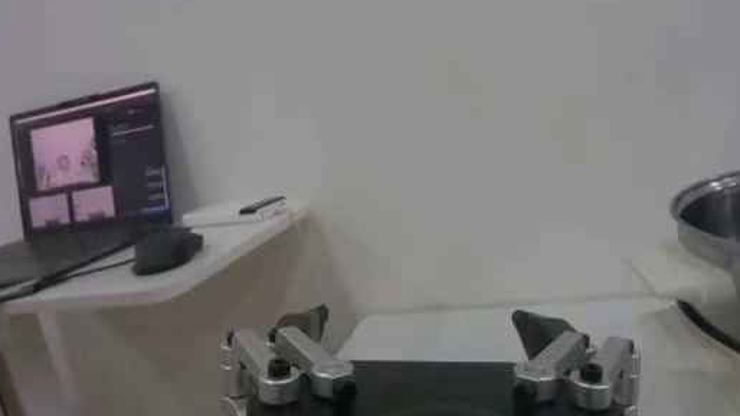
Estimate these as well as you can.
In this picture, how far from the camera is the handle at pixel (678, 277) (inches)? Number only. 12.3
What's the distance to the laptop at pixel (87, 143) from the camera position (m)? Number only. 0.887
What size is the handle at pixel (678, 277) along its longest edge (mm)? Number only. 66
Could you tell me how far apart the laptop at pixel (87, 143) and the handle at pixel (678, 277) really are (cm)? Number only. 98.2
